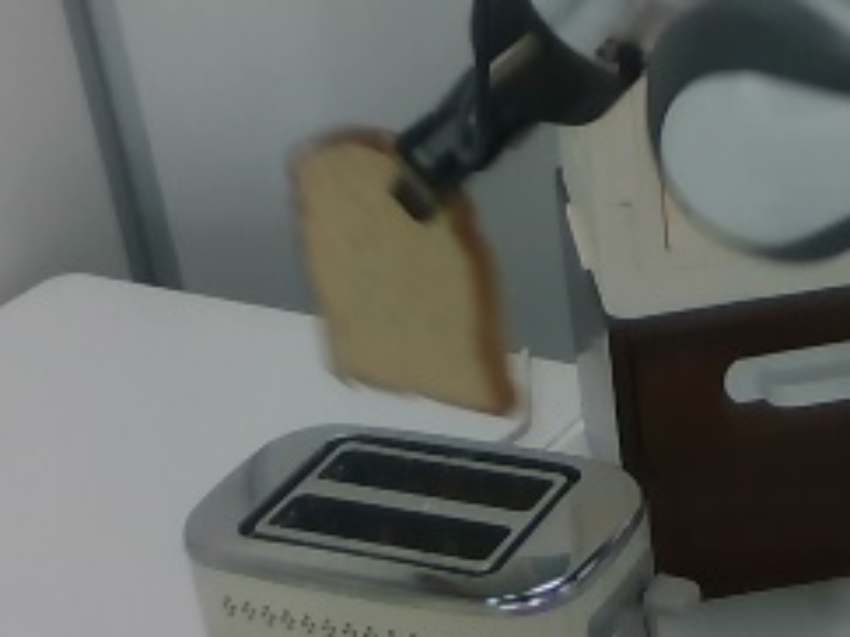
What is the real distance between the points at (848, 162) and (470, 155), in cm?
29.0
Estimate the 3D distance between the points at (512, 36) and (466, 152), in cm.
9.1
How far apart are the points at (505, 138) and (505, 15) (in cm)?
7.3
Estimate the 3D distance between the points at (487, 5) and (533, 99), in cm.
4.3
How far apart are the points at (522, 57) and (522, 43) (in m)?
0.006
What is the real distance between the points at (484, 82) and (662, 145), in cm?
18.0
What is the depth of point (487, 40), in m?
0.89
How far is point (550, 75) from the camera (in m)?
0.88
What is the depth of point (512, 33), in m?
0.88
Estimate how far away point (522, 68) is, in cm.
88.7
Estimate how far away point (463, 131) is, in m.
0.92
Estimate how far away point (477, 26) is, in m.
0.90
